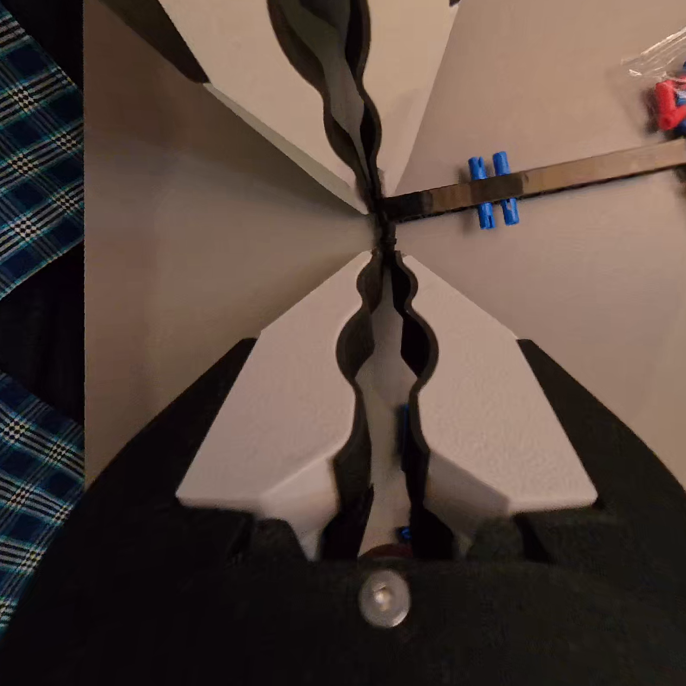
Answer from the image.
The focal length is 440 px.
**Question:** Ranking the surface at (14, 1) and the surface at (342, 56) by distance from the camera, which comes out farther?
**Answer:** The surface at (14, 1) is the farther one.

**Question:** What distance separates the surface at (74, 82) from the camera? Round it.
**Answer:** About 0.18 m.

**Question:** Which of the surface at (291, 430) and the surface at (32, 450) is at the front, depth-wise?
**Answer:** That's the surface at (291, 430).

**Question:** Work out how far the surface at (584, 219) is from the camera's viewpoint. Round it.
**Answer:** 0.14 m.

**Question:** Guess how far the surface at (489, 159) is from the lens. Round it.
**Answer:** Approximately 0.14 m.

